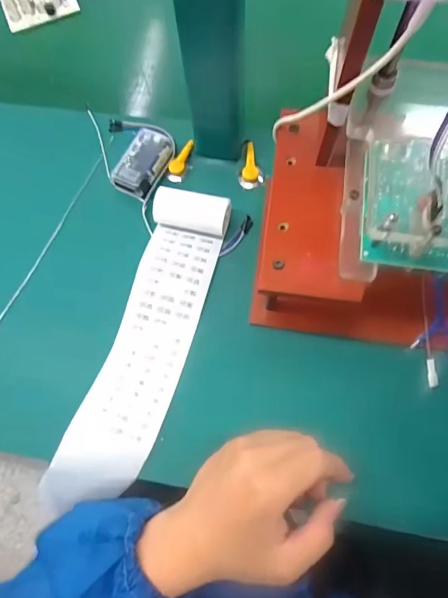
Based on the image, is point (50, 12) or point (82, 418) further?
point (50, 12)

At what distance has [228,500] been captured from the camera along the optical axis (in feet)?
0.900

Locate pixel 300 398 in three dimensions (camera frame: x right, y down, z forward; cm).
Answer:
(6.7, 8.7, 36.7)

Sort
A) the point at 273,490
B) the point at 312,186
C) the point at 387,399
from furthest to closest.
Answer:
the point at 387,399, the point at 312,186, the point at 273,490

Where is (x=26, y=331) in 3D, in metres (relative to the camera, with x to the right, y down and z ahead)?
(-0.189, 0.031, 0.402)

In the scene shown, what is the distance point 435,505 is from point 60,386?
35.3 cm

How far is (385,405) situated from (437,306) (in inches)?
3.63

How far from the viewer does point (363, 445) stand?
35.3cm

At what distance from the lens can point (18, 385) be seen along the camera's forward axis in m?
0.394

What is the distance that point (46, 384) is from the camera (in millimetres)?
416

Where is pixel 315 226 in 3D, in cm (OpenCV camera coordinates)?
(6.5, -5.1, 29.7)

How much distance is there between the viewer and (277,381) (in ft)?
1.212

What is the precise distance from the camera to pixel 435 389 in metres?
0.345

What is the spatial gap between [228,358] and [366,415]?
0.127 meters

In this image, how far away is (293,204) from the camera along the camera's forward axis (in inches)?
11.95

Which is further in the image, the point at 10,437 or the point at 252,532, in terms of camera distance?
the point at 10,437

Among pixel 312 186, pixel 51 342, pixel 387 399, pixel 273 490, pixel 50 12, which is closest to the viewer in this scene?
pixel 273 490

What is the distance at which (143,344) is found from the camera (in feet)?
1.214

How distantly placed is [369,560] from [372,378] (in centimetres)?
19.7

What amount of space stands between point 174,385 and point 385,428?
0.181 meters

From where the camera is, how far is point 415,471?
339 millimetres

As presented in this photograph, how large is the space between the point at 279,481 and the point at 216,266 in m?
0.194

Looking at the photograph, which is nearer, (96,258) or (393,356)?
(393,356)
